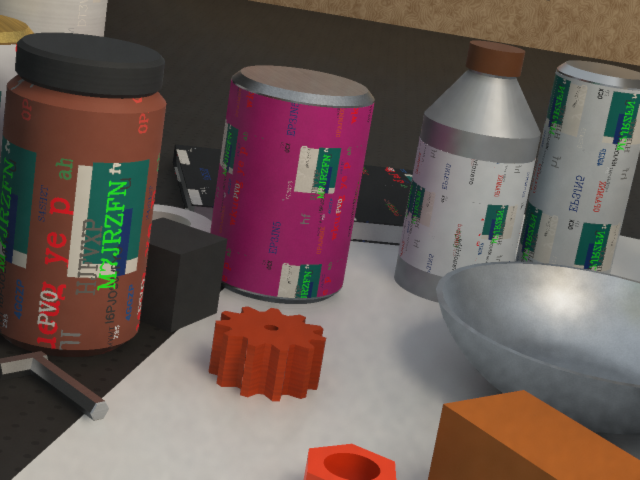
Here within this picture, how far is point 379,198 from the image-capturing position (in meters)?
0.833

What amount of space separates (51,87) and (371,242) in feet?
1.001

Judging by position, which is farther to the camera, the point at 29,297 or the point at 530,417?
the point at 29,297

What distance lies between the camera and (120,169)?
532 millimetres

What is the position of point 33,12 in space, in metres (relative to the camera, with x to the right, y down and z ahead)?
(-0.145, -0.115, 0.649)

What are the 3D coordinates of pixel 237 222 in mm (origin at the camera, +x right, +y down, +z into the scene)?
(-42, -9, 650)

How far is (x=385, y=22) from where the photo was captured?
1767mm

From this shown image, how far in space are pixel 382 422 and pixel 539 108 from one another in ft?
2.730

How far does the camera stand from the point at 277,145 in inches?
24.82

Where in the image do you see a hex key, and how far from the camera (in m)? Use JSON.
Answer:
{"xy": [54, 382], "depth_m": 0.518}

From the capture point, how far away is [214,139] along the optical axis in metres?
0.975

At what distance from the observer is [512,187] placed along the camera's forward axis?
0.683 metres

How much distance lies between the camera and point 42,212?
0.531 meters

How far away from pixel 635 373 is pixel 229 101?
0.797 feet

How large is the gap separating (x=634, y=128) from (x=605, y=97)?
0.083 ft

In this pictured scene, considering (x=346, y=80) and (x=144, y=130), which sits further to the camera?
(x=346, y=80)

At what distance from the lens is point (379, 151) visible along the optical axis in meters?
1.023

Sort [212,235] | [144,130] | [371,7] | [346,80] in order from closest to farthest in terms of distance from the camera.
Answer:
[144,130] < [212,235] < [346,80] < [371,7]

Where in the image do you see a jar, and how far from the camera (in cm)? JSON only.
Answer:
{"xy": [77, 191], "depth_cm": 52.8}
